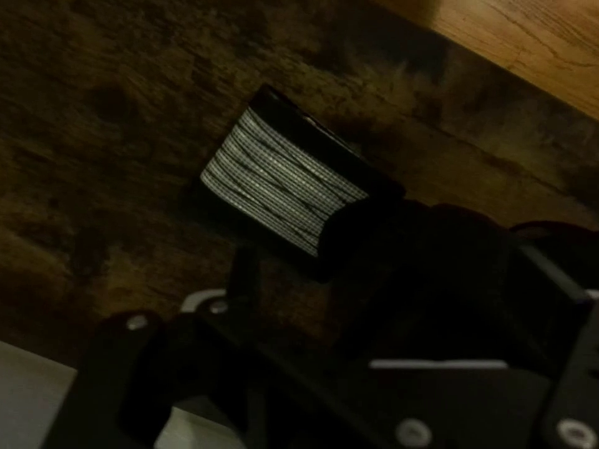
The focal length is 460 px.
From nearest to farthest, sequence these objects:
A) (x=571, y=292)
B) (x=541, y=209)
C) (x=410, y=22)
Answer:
(x=571, y=292), (x=410, y=22), (x=541, y=209)

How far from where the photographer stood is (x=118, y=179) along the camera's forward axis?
32.5cm

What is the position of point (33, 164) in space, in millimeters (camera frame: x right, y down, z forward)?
(-188, -42, 325)

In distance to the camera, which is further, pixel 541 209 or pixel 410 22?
pixel 541 209

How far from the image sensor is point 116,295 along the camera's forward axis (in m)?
0.355

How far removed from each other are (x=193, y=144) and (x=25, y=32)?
0.415ft

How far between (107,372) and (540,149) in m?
0.321

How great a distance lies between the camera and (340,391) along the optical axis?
0.258 ft

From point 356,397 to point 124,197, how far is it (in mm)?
292

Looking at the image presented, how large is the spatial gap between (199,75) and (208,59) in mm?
12

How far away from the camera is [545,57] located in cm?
31.0

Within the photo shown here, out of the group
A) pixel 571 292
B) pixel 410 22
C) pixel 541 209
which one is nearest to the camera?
pixel 571 292

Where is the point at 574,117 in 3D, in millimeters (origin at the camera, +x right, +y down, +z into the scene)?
(188, -73, 312)

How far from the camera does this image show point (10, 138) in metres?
0.321

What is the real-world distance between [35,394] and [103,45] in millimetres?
271

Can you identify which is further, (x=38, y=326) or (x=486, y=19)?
(x=38, y=326)

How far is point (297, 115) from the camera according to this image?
0.301 metres

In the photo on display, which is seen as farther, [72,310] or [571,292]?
[72,310]

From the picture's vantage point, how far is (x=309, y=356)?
8.9cm

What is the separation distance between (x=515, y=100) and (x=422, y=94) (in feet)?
0.207

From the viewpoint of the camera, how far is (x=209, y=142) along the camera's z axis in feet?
1.050

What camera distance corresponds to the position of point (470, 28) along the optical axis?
0.997 feet

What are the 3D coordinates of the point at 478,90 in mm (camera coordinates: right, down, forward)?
(121, -90, 308)
